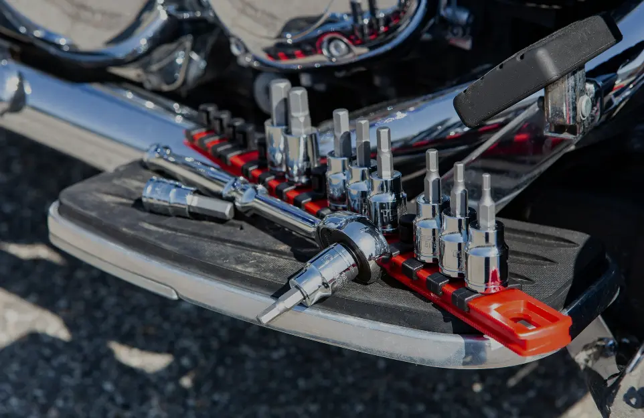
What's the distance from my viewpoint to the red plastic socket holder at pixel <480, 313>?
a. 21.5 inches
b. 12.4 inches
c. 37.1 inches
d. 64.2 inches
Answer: a.
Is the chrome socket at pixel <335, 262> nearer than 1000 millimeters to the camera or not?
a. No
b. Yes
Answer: b.
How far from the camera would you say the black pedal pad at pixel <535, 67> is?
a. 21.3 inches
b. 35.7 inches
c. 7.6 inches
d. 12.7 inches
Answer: a.
